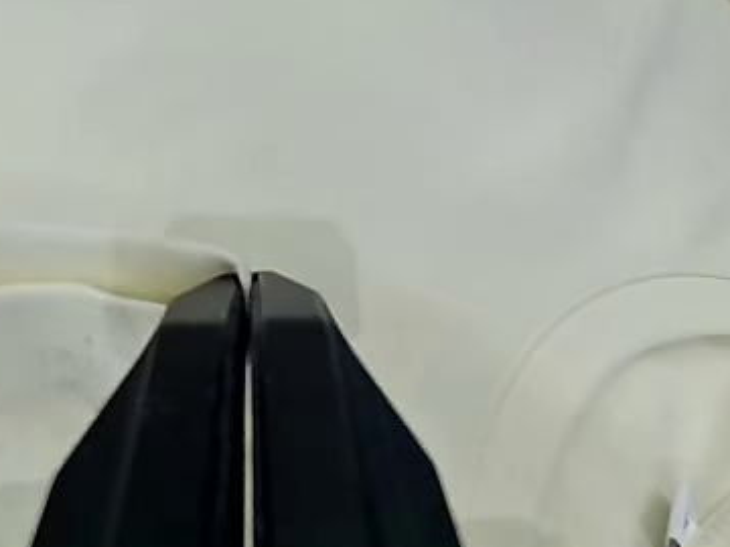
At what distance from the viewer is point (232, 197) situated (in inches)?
5.27

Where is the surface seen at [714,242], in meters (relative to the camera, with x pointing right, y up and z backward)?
(0.104, 0.009, -0.197)

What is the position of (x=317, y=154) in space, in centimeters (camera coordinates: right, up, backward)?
(-1.2, 2.9, -15.0)

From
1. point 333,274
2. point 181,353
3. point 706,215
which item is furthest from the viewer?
point 706,215

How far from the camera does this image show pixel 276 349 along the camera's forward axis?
73 millimetres

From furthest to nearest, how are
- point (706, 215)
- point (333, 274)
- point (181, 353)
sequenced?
1. point (706, 215)
2. point (333, 274)
3. point (181, 353)

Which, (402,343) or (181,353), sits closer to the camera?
(181,353)

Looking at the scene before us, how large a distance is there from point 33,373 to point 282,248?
0.189 feet

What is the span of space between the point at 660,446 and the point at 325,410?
127mm

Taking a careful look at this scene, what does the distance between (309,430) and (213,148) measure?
0.090 metres

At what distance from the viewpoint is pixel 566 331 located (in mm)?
164

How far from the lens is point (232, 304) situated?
0.082 meters

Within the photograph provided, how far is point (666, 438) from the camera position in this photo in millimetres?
164

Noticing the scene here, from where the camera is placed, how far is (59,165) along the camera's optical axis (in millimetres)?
120

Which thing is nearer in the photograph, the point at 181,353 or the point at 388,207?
the point at 181,353

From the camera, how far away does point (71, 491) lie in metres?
0.058

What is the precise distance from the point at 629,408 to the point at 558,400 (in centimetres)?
2.1

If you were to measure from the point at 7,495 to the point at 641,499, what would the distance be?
140 millimetres

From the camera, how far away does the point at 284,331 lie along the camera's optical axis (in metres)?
0.076

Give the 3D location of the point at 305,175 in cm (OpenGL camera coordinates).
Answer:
(-1.5, 2.4, -14.6)

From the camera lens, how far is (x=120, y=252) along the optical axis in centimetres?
11.1

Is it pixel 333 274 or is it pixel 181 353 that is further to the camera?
pixel 333 274

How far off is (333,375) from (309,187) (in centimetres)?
8.2
